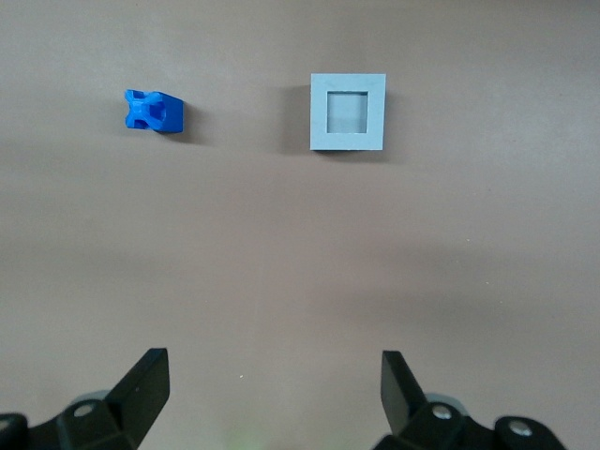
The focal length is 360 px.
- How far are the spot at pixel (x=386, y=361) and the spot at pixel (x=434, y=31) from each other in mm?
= 504
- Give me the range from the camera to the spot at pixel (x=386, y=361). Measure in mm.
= 129
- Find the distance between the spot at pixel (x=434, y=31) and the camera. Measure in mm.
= 492
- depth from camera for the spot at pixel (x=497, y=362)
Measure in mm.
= 597
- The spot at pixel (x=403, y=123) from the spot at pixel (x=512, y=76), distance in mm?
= 164
